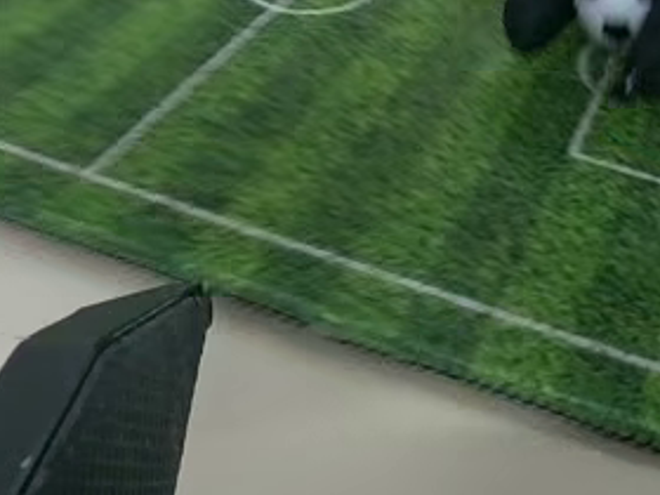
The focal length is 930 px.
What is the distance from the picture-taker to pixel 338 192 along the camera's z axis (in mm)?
172

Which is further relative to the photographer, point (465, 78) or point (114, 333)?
point (465, 78)

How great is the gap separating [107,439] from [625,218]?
119 mm

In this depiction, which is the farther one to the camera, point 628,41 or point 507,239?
point 628,41

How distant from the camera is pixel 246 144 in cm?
18.1

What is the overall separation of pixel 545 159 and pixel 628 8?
0.040 m

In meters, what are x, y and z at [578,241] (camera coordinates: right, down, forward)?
(0.044, -0.001, 0.163)

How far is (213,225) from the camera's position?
16.3cm

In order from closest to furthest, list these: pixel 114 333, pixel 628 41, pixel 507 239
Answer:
pixel 114 333, pixel 507 239, pixel 628 41

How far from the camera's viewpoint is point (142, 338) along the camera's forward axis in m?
0.086

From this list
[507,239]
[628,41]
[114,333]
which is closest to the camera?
[114,333]

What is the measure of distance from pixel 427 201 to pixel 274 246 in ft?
0.100

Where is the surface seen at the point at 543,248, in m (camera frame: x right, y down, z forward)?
(0.038, 0.000, 0.162)

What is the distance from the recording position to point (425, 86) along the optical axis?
0.655 feet

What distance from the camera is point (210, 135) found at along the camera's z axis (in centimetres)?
18.3

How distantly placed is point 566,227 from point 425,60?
0.199 ft

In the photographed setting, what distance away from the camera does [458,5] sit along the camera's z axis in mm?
227

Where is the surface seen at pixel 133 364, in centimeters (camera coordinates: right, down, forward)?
(-1.7, 1.0, 8.3)

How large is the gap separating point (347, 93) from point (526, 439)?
9.0 centimetres

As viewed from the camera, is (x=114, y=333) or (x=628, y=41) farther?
(x=628, y=41)

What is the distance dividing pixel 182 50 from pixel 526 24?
74mm

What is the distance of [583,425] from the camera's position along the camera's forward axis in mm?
135

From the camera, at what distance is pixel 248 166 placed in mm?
176
